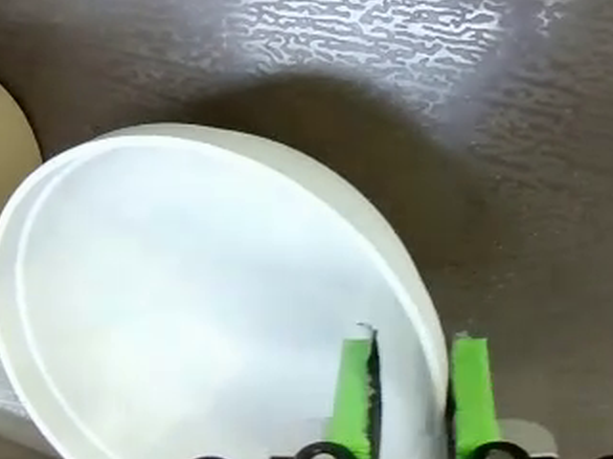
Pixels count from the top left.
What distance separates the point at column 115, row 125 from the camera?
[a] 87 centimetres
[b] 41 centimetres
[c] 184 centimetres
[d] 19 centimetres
[d] 19 centimetres

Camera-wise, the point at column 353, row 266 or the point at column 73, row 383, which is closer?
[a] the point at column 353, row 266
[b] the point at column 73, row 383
[a] the point at column 353, row 266

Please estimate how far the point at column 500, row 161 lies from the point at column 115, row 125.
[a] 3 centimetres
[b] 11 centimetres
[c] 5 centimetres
[b] 11 centimetres

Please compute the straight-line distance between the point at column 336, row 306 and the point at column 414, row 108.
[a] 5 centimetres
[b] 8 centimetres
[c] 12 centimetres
[a] 5 centimetres

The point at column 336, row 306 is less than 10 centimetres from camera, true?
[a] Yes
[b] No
[b] No

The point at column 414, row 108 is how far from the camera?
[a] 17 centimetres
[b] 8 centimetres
[a] 17 centimetres

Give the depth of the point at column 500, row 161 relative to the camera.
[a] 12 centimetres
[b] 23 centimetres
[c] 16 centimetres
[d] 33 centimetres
[c] 16 centimetres

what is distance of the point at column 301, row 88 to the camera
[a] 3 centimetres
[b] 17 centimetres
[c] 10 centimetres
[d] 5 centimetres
[b] 17 centimetres

